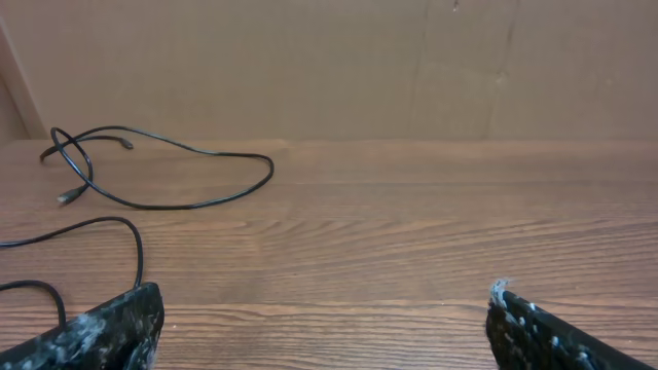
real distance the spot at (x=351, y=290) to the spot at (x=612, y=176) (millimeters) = 465
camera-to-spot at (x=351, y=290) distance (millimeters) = 310
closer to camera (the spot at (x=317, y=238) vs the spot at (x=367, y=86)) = spot at (x=317, y=238)
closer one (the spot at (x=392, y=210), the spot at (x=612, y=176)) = spot at (x=392, y=210)
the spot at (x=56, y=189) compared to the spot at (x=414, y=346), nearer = spot at (x=414, y=346)
